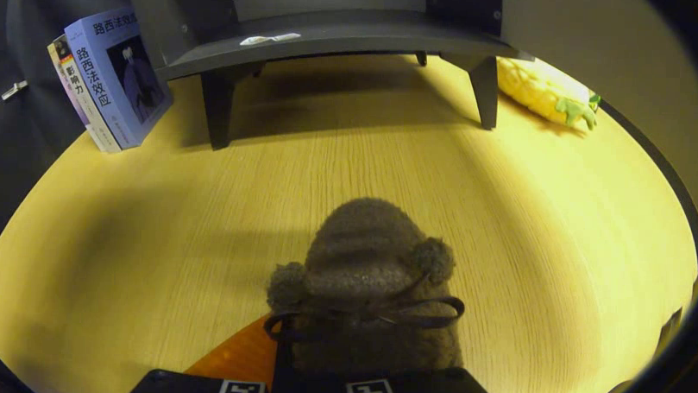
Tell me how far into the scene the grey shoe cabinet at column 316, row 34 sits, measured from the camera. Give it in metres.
0.221 metres
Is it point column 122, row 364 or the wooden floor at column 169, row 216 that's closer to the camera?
point column 122, row 364
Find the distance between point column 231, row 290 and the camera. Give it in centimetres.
17.3 centimetres
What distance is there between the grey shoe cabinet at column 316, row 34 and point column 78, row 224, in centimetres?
35.8 centimetres
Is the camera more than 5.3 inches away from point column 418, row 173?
yes
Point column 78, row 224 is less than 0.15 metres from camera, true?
no
